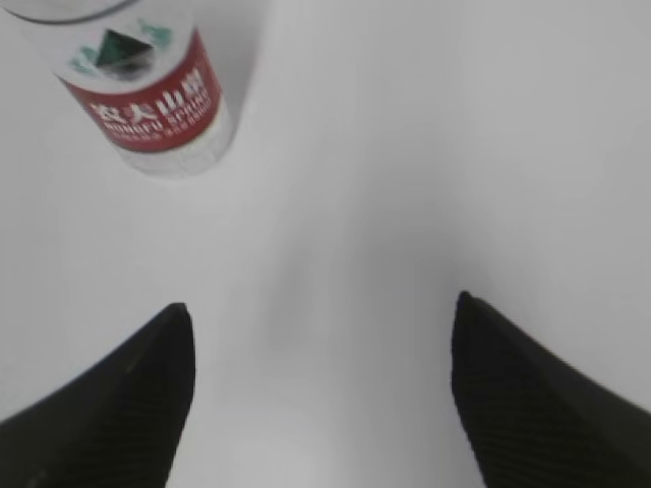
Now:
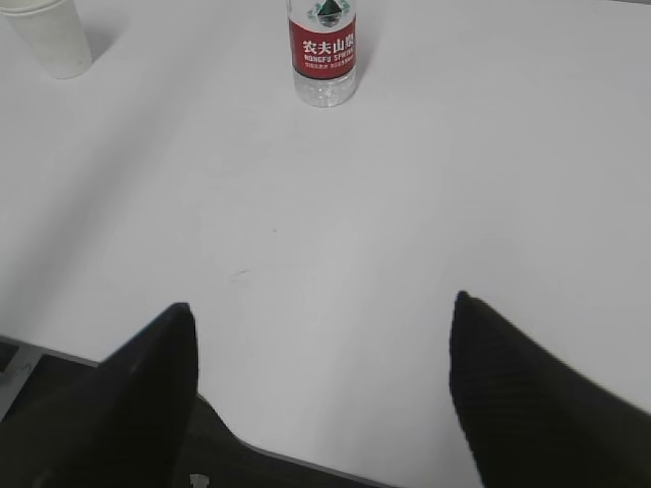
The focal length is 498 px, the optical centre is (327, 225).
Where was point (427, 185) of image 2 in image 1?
[388, 345]
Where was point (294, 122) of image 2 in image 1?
[130, 227]
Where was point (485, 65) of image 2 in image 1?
[457, 42]
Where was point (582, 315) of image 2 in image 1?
out of view
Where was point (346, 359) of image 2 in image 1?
out of view
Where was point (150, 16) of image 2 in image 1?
out of view
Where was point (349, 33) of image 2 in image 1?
[187, 72]
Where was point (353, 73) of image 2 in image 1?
[221, 118]
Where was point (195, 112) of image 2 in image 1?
out of view
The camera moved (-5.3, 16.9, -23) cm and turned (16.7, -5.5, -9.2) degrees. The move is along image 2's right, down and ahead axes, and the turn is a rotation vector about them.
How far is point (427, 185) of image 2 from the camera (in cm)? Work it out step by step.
Same point in image 1: (388, 345)
Lens distortion: small
Without the rotation = (388, 345) rotated by (-16.7, 5.5, 9.2) degrees = (413, 533)
Shift in y = 533 - 185 = 348 px
Pixels from centre = 533 - 225 = 308 px
Depth = (focal length · move down - pixels from centre · move ahead) / shift = (498 · 16.9 - 308 · (-23)) / 348 = (8416.2 - (-7084)) / 348 = 15500.2 / 348 = 44.5 cm
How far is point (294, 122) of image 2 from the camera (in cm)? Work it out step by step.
Same point in image 1: (130, 227)
Lens distortion: small
Without the rotation = (130, 227) rotated by (-16.7, 5.5, 9.2) degrees = (168, 345)
Shift in y = 345 - 122 = 223 px
Pixels from centre = 345 - 225 = 120 px
Depth = (focal length · move down - pixels from centre · move ahead) / shift = (498 · 16.9 - 120 · (-23)) / 223 = (8416.2 - (-2760)) / 223 = 11176.2 / 223 = 50.1 cm
